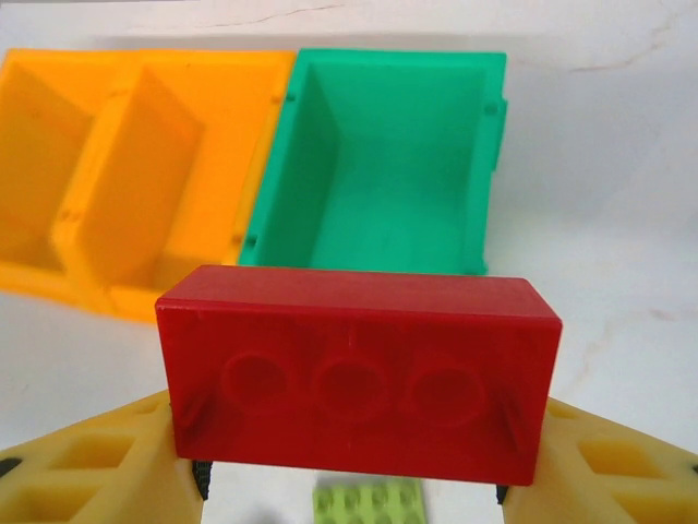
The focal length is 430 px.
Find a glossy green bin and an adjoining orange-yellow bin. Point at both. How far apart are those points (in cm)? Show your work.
Glossy green bin: pixel (382, 164), depth ≈ 30.6 cm
Adjoining orange-yellow bin: pixel (134, 152), depth ≈ 29.0 cm
Gap across the image ≈ 17.0 cm
Depth gap = 30.6 - 29.0 = 1.6 cm
Distance = √(gap across the image² + depth gap²) = √(17.0² + 1.6²) = 17.1 cm
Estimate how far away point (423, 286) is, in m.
0.076
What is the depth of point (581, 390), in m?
0.241
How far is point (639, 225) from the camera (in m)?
0.258
